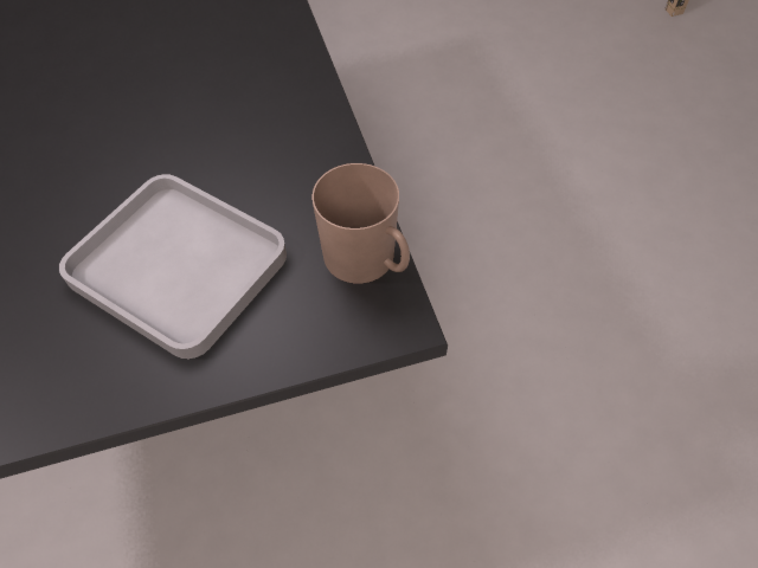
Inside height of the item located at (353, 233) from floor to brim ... 11.0 cm
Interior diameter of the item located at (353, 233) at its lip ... 9.6 cm
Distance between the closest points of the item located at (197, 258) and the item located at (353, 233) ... 4.6 cm
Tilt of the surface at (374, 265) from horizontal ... 87°
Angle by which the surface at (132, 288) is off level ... 0°
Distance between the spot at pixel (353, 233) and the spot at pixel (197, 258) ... 23.3 cm
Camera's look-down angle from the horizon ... 57°
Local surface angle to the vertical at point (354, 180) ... 2°
